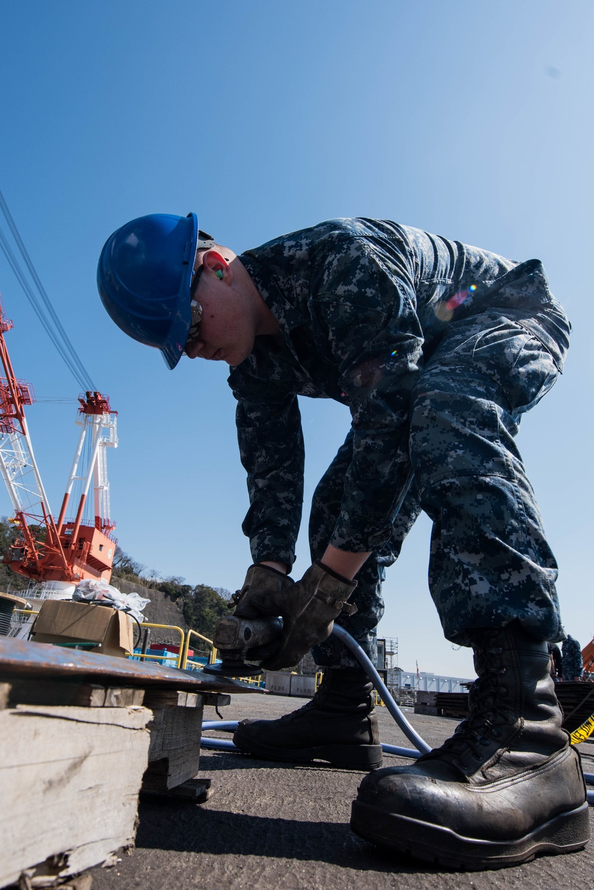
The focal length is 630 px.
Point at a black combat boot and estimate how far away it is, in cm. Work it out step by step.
Pixel: (487, 773)
Edges: (422, 858), (553, 684)
Apparent size = √((553 - 422)² + (858 - 684)²) = 218 px
Physical size ≈ 25.1 cm
Distance from the camera = focal length · physical size / apparent size = 630 · 25.1 / 218 = 72.5 cm
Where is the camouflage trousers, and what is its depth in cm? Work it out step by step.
Pixel: (467, 483)
Edges: (373, 659), (512, 310)
Apparent size = √((512 - 373)² + (659 - 310)²) = 376 px
Physical size ≈ 52.5 cm
Distance from the camera = focal length · physical size / apparent size = 630 · 52.5 / 376 = 88.0 cm
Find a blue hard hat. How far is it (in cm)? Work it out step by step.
Pixel: (152, 280)
Edges: (154, 214), (166, 363)
Apparent size = √((166 - 154)² + (363 - 214)²) = 149 px
Physical size ≈ 27.7 cm
Distance from the camera = focal length · physical size / apparent size = 630 · 27.7 / 149 = 117.1 cm
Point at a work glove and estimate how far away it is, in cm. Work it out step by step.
Pixel: (294, 609)
Edges: (237, 616), (356, 586)
Apparent size = √((356 - 237)² + (616 - 586)²) = 123 px
Physical size ≈ 19.7 cm
Distance from the camera = focal length · physical size / apparent size = 630 · 19.7 / 123 = 100.9 cm
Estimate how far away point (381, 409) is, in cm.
96.1
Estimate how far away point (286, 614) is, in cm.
101.6
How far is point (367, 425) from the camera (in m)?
0.97
